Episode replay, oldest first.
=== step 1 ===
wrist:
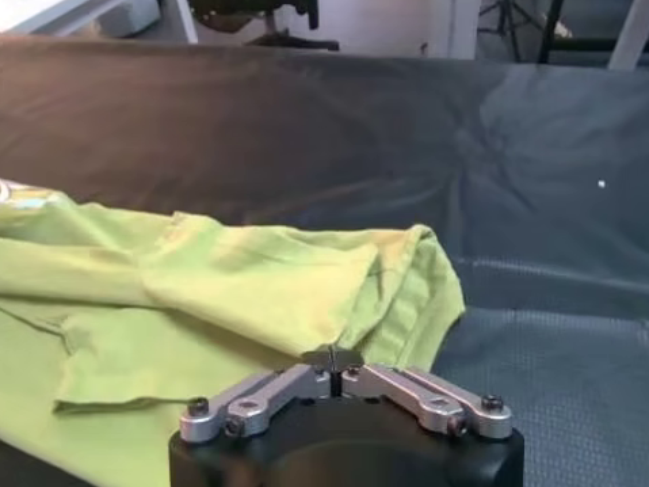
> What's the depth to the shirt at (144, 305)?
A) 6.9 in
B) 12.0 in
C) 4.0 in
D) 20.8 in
B) 12.0 in
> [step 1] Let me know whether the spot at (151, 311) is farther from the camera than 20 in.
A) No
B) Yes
A) No
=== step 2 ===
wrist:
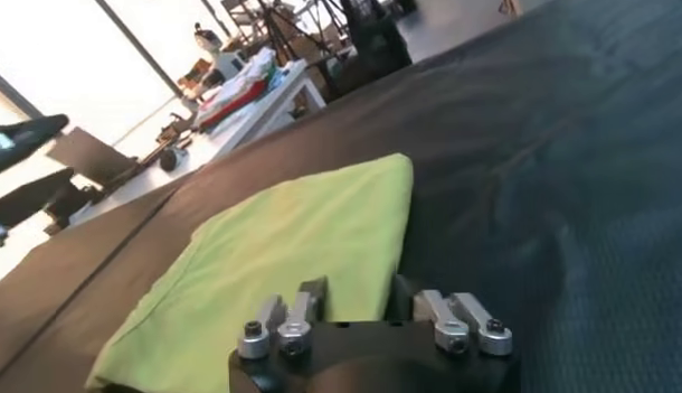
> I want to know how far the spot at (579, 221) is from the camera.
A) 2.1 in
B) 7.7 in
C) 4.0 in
B) 7.7 in
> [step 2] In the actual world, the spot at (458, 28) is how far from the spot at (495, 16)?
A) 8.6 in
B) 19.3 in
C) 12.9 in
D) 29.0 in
C) 12.9 in
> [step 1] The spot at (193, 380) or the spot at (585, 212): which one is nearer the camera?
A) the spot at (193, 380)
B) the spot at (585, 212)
A) the spot at (193, 380)
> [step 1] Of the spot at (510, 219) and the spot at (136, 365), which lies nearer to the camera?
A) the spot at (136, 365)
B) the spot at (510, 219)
A) the spot at (136, 365)
